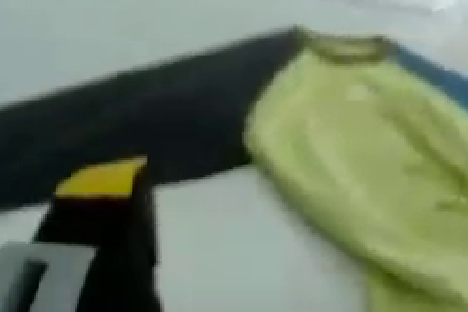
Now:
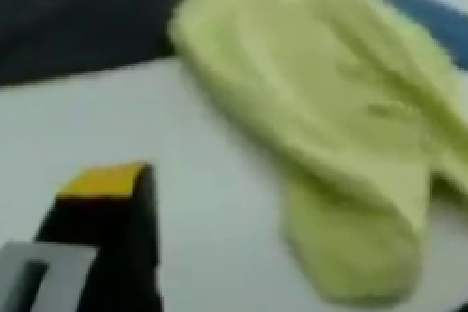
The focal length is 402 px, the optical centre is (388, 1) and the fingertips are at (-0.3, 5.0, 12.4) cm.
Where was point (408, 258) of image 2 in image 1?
out of view
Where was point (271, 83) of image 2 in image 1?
[342, 184]
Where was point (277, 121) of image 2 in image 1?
[355, 226]
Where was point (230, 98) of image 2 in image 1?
[309, 205]
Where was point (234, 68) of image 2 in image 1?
[310, 175]
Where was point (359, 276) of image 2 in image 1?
out of view
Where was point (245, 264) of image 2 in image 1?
out of view
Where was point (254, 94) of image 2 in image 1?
[330, 199]
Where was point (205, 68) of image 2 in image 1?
[283, 177]
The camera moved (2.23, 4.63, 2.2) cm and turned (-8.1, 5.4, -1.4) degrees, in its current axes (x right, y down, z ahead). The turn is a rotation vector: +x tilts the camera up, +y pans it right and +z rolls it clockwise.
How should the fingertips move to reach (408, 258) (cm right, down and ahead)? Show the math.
Match in image 1: out of view, so can't triangulate
Depth ≈ 21.1 cm
Right of the camera ≈ 1.3 cm
Down from the camera ≈ 15.9 cm
Offset = (right, down, depth) - fingertips = (1.3, 15.9, 21.1) - (-0.3, 5.0, 12.4) = (1.6, 10.9, 8.7) cm
Between the fingers? no
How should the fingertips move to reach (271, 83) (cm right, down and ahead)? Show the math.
Match in image 1: (342, 184)
Lens distortion: too large to triangulate
Depth ≈ 28.7 cm
Right of the camera ≈ -8.7 cm
Down from the camera ≈ 6.2 cm
Offset = (right, down, depth) - fingertips = (-8.7, 6.2, 28.7) - (-0.3, 5.0, 12.4) = (-8.4, 1.2, 16.3) cm
Between the fingers? no
